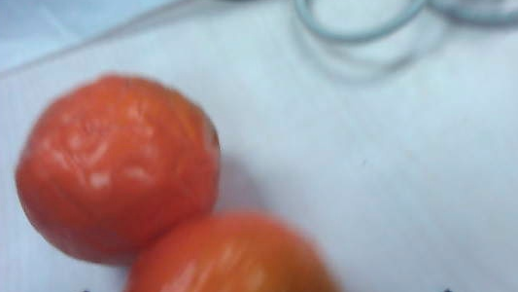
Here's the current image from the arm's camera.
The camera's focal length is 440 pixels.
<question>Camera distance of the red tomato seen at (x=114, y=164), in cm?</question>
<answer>14.9</answer>
